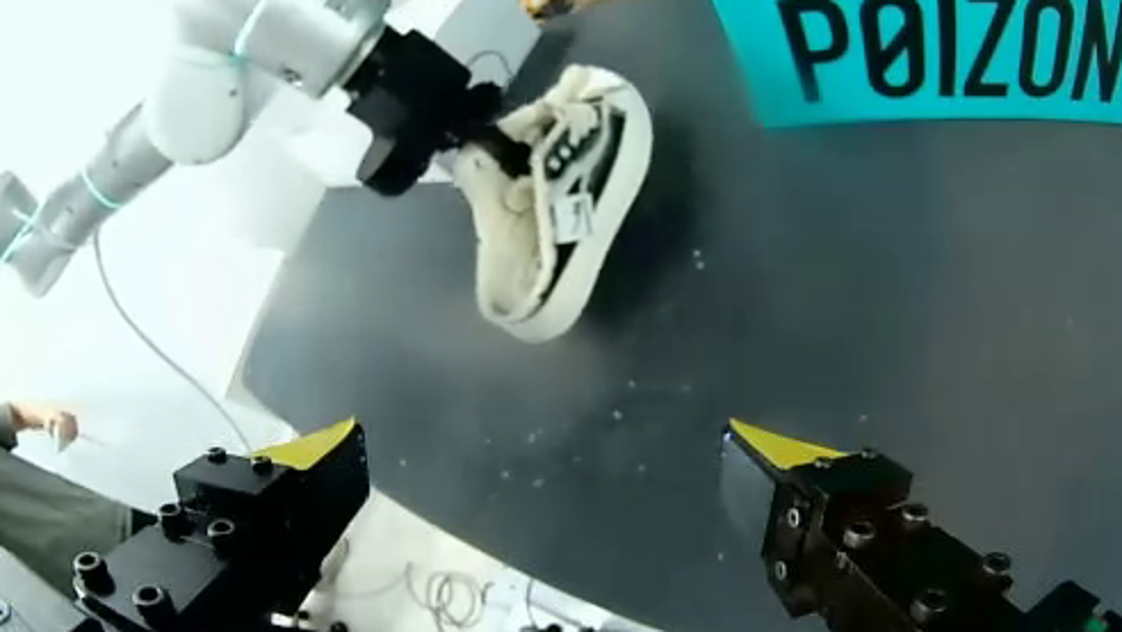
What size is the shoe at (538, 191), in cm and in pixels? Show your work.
Real span ≈ 21.9 cm
Edge pixels: (483, 311), (596, 69)
Span in the image = sqrt((596 - 483)^2 + (311 - 69)^2) = 267 px
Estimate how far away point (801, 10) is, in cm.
26.3
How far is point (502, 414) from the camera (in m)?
0.386
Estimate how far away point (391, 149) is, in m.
0.316
